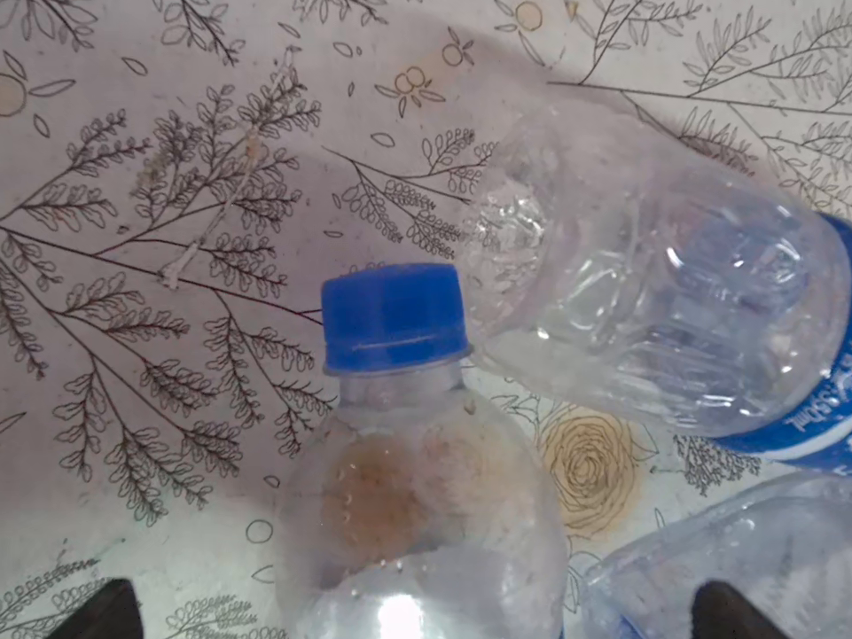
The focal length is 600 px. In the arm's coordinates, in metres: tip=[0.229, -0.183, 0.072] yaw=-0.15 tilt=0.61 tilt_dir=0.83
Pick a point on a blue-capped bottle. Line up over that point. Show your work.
Blue-capped bottle: pixel (424, 546)
Spot straight below the gripper: (407, 579)
Offset right in the image ≈ 0.002 m
Offset up in the image ≈ 0.004 m
Image right, in the arm's axes = (cos(yaw), sin(yaw)) = (cos(-0.15), sin(-0.15)) = (0.989, -0.149)
Image up, in the arm's axes = (-sin(yaw), cos(yaw)) = (0.149, 0.989)
Move = offset right × image right + offset up × image up = 0.002 × (0.989, -0.149) + 0.004 × (0.149, 0.989) = (0.003, 0.004) m
Goal = tip + move = (0.229, -0.183) + (0.003, 0.004) = (0.232, -0.179) m
Length of the move = √(0.003² + 0.004²) = 0.005 m
Lined up before the move (within 0.02 m)? 0.005 < 0.02, so yes
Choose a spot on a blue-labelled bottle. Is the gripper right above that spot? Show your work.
Blue-labelled bottle: pixel (745, 315)
Spot straight below the gripper: (407, 579)
Offset right in the image ≈ 0.080 m
Offset up in the image ≈ 0.041 m
Image right, in the arm's axes = (cos(yaw), sin(yaw)) = (cos(-0.15), sin(-0.15)) = (0.989, -0.149)
Image up, in the arm's axes = (-sin(yaw), cos(yaw)) = (0.149, 0.989)
Move = offset right × image right + offset up × image up = 0.080 × (0.989, -0.149) + 0.041 × (0.149, 0.989) = (0.085, 0.029) m
Goal = tip + move = (0.229, -0.183) + (0.085, 0.029) = (0.314, -0.154) m
Length of the move = √(0.085² + 0.029²) = 0.090 m
Lined up (within 0.02 m)? 0.090 ≥ 0.02, so no
